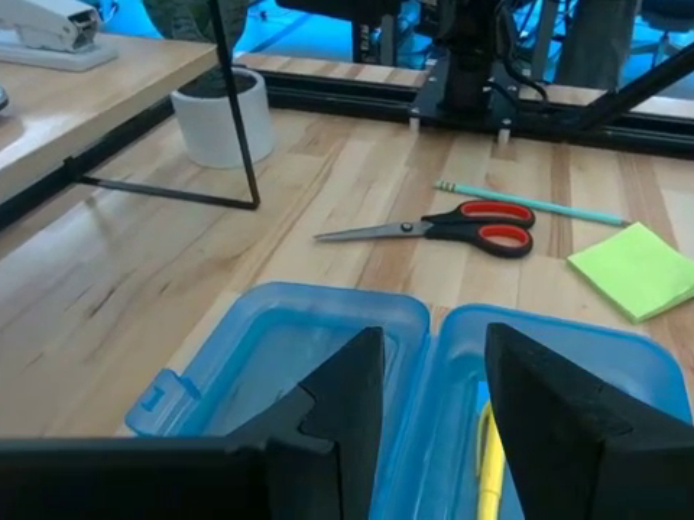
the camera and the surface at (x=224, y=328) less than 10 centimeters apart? No.
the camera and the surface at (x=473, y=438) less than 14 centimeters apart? No.
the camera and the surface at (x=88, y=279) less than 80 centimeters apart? Yes.
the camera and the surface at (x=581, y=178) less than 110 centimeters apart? Yes.
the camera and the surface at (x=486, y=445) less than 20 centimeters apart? No.
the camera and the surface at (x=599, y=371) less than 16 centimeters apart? No.
